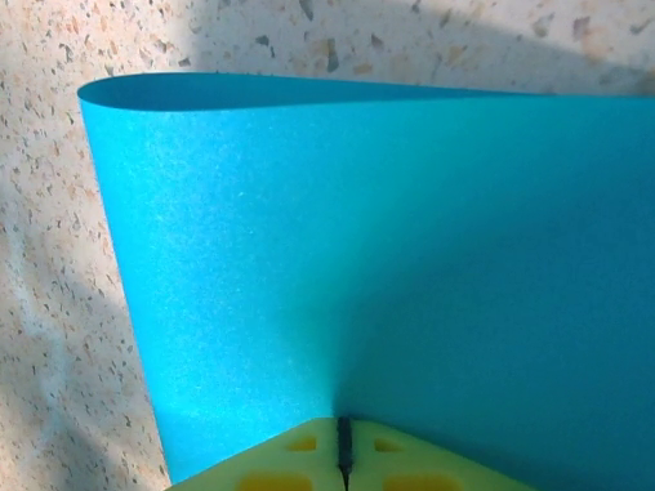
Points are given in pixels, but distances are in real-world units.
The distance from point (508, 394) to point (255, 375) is 4 cm.
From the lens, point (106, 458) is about 16 cm away.
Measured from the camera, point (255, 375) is 9 cm away.
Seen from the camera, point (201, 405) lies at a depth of 10 cm.
